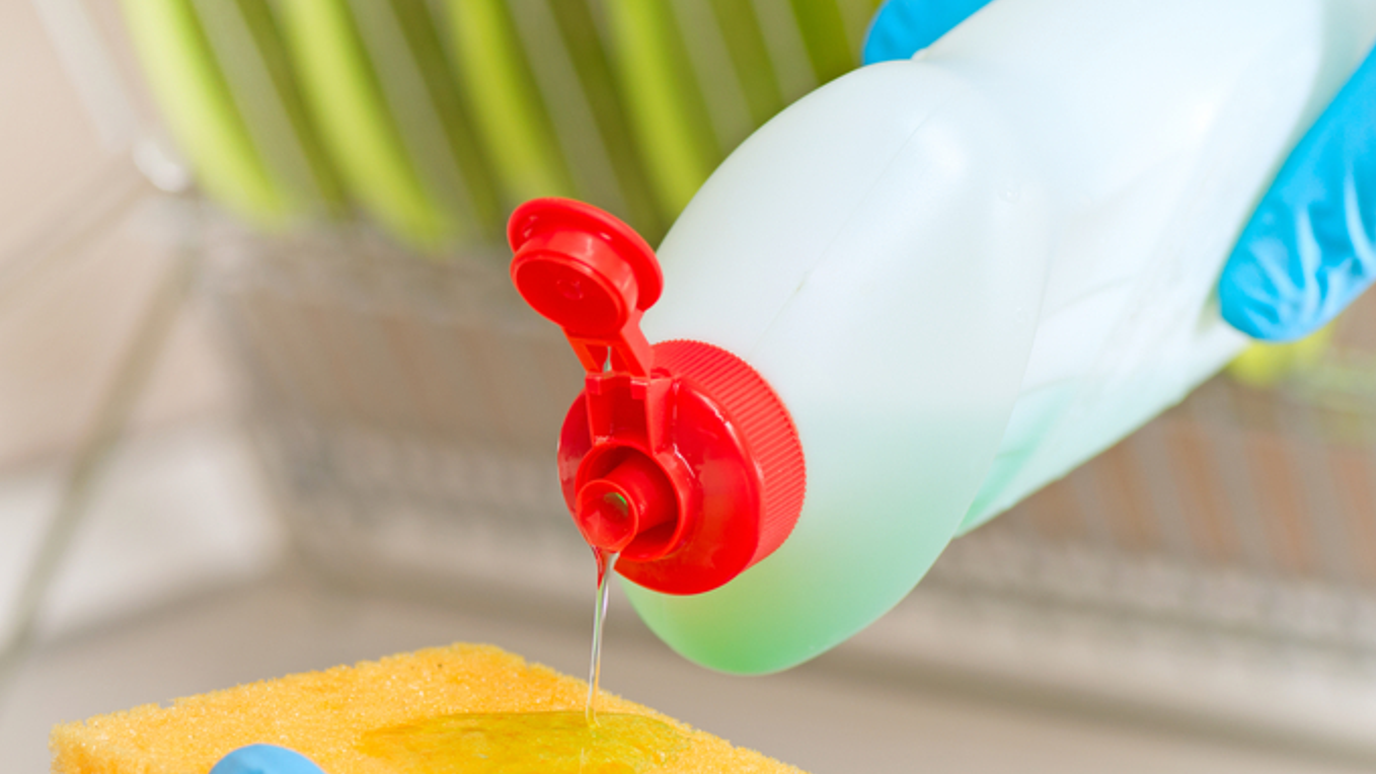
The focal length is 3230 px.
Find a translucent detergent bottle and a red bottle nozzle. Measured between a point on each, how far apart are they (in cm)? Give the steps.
Translucent detergent bottle: at (963, 254), depth ≈ 34.6 cm
Red bottle nozzle: at (653, 414), depth ≈ 32.1 cm
Offset in the image plane ≈ 3.7 cm
Depth offset = 34.6 − 32.1 = 2.5 cm
Total distance = √(offset in the image plane² + depth offset²) = √(3.7² + 2.5²) = 4.5 cm
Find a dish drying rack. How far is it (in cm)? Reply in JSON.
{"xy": [1145, 572], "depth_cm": 66.1}
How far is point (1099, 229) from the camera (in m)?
0.374
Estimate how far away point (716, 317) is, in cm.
33.4
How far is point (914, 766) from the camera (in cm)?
63.4
